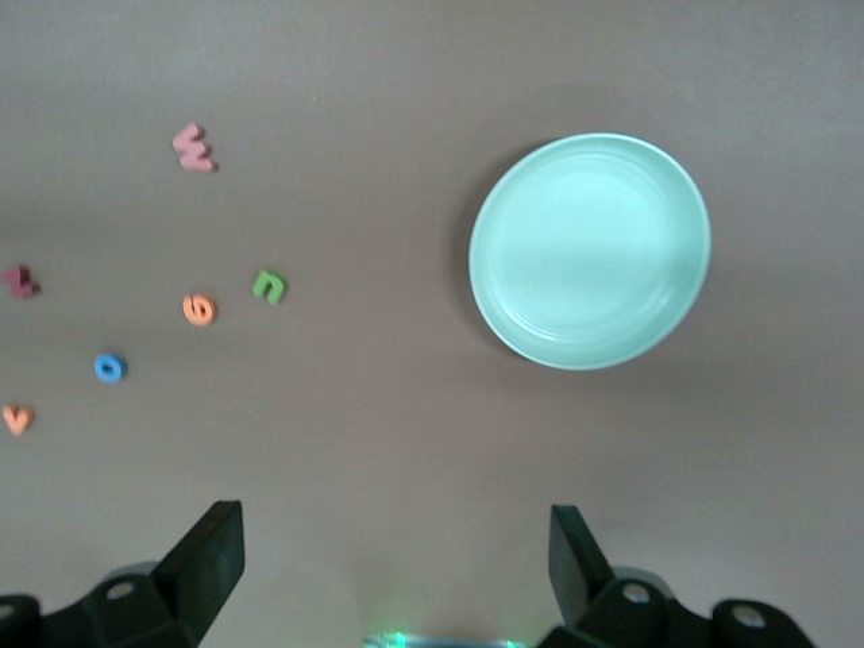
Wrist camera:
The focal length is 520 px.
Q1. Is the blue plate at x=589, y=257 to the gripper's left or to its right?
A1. right

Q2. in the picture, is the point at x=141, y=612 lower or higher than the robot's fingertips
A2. lower

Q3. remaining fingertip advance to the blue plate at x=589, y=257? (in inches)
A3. 11.8

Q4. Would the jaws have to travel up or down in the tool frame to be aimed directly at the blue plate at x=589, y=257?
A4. up

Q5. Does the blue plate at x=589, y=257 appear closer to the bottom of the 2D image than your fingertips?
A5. no

